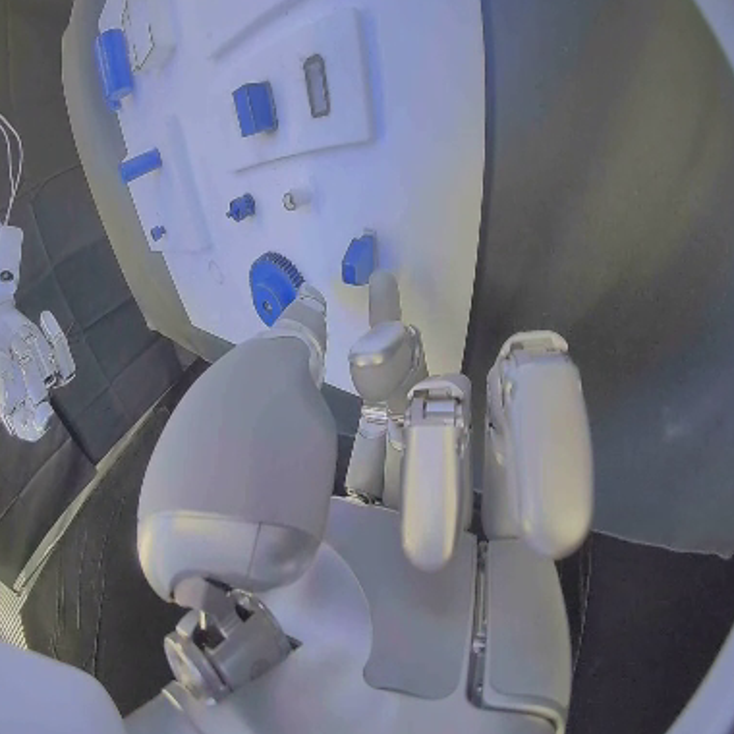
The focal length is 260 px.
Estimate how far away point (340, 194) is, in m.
0.137
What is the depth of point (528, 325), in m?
0.119
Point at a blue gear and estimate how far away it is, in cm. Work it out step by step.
Location: (275, 281)
Edges: (254, 304), (290, 261)
Size in the image = √((290 − 254)² + (304 − 261)²) = 56 px
Actual size ≈ 4.4 cm
Depth = focal length × actual size / size in the image = 260 × 4.4 / 56 = 20.4 cm
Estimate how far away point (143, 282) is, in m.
0.456
